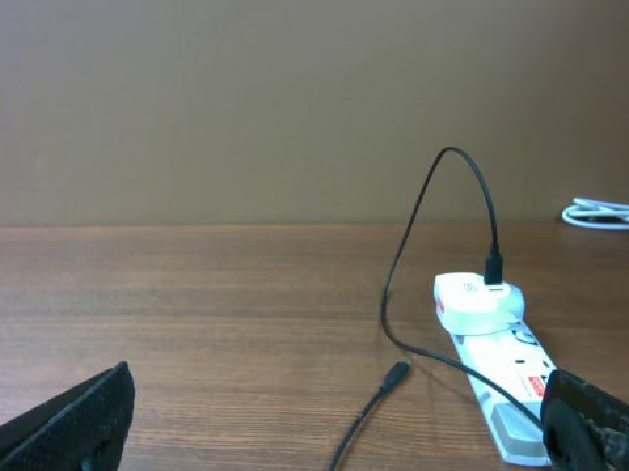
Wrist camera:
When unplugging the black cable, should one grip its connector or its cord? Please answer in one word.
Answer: Connector
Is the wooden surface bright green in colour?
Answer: No, it is brown.
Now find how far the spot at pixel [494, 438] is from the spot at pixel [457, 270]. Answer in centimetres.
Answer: 23cm.
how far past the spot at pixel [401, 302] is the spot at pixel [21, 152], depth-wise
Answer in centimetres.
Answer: 20cm.
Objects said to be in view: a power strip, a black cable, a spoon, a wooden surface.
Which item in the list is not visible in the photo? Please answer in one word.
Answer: Spoon
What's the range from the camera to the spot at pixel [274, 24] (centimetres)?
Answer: 53cm.
